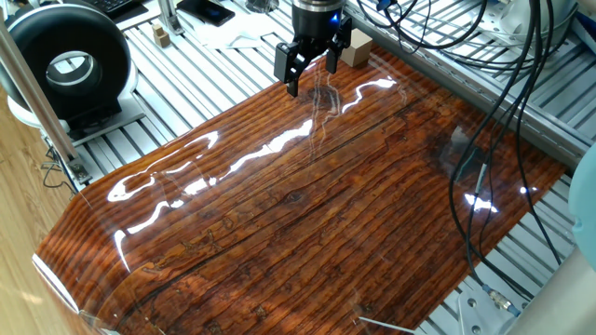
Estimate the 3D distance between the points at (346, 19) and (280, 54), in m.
0.130
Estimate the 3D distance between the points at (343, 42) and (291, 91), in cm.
12.5
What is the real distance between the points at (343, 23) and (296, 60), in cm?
10.0
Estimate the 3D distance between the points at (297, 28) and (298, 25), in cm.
0.6
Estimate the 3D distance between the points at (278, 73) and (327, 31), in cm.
10.1
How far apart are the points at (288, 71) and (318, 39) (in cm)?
6.8
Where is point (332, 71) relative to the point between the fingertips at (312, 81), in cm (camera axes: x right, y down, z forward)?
3.6, -2.0, 1.2
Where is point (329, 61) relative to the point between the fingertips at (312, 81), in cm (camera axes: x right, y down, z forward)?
2.9, -3.5, 0.6
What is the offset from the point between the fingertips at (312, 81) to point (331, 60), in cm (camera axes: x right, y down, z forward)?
3.2, -3.7, -0.1
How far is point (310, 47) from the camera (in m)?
0.664
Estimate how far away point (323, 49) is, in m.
0.694
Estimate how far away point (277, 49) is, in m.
0.650
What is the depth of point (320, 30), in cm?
62.4
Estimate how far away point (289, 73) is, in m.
0.670
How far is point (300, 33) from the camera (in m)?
0.638
